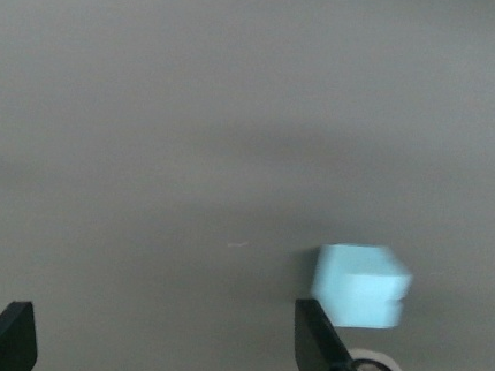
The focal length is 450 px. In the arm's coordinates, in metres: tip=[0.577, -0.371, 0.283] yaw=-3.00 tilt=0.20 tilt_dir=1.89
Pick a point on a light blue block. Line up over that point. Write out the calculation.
Light blue block: at (360, 281)
Going straight down, the gripper lands at: (172, 140)
Error right in the picture ≈ 0.183 m
Error up in the picture ≈ -0.139 m
Picture right, in the arm's axes = (cos(yaw), sin(yaw)) = (cos(-3.00), sin(-3.00)) = (-0.990, -0.141)
Picture up, in the arm's axes = (-sin(yaw), cos(yaw)) = (0.141, -0.990)
Move = error right × picture right + error up × picture up = 0.183 × (-0.990, -0.141) + (-0.139) × (0.141, -0.990) = (-0.201, 0.112) m
Target = tip + move = (0.577, -0.371) + (-0.201, 0.112) = (0.376, -0.259) m
Distance to move = √((-0.201)² + 0.112²) = 0.230 m
Already lined up (within 0.02 m)? 0.230 ≥ 0.02, so no
